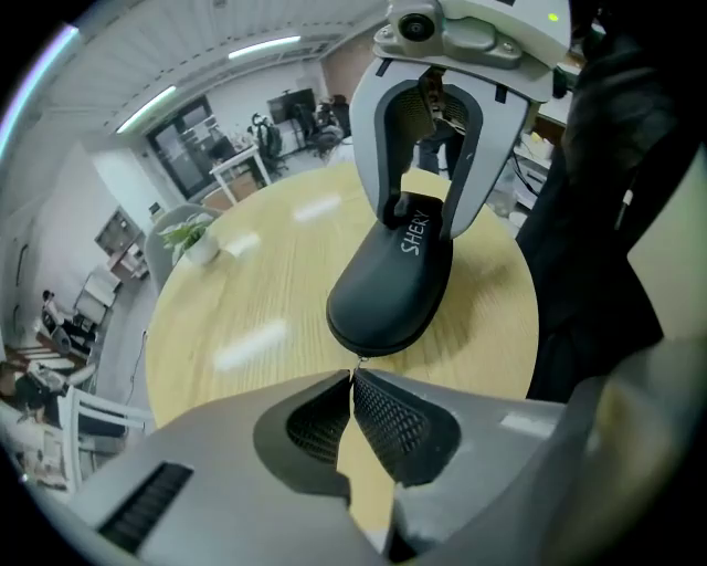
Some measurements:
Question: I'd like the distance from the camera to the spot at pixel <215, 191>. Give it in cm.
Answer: Approximately 164.4cm

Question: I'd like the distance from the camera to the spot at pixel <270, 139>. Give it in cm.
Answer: Approximately 179.6cm

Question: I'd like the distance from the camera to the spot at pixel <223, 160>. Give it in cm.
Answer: Approximately 153.6cm

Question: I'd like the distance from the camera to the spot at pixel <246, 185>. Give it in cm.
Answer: Approximately 180.4cm

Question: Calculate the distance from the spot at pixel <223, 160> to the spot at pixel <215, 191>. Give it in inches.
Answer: Approximately 16.6in

